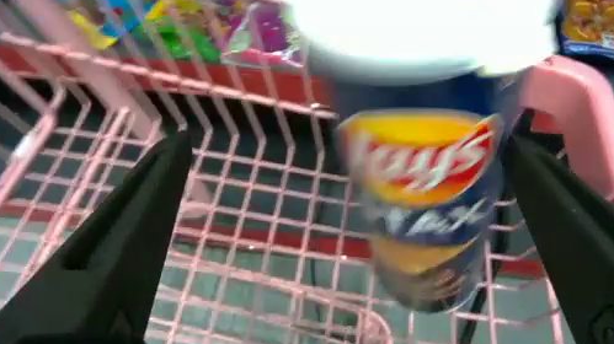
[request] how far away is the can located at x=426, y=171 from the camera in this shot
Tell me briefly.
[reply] 0.126 m from the camera.
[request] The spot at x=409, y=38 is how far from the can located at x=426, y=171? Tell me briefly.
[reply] Roughly 0.046 m in a straight line.
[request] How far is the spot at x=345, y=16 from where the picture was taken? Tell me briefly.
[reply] I'd estimate 0.104 m.
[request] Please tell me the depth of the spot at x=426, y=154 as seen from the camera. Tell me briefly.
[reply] 0.119 m, roughly.
